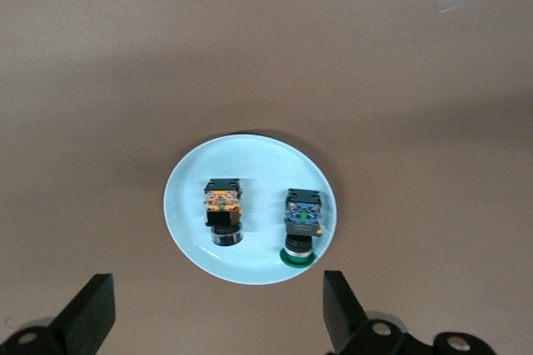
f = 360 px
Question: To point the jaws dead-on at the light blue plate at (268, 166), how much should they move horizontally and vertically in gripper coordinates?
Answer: right: 36 millimeters, then up: 22 millimeters

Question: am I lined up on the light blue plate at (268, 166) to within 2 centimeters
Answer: nope

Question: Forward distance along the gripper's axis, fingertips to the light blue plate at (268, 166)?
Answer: 211 millimeters

